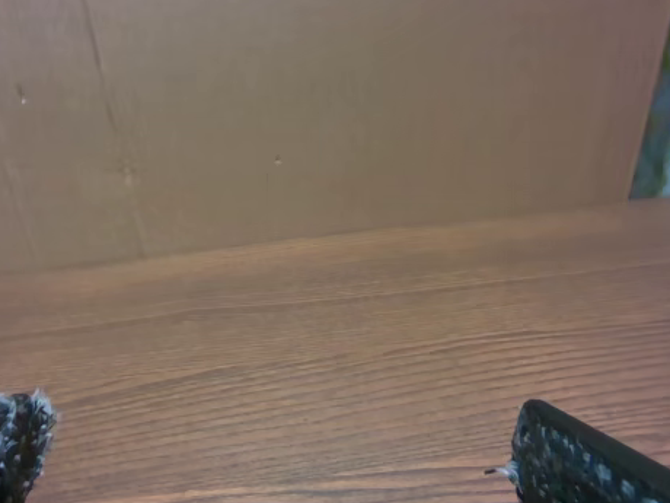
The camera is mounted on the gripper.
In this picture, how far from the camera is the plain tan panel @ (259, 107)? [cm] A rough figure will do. 57 cm
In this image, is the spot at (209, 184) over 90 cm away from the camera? no
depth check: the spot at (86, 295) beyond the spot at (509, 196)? no
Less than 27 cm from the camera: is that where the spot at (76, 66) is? no
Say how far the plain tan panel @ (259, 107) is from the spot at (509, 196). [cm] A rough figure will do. 35 cm
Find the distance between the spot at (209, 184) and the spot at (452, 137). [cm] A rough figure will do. 32 cm
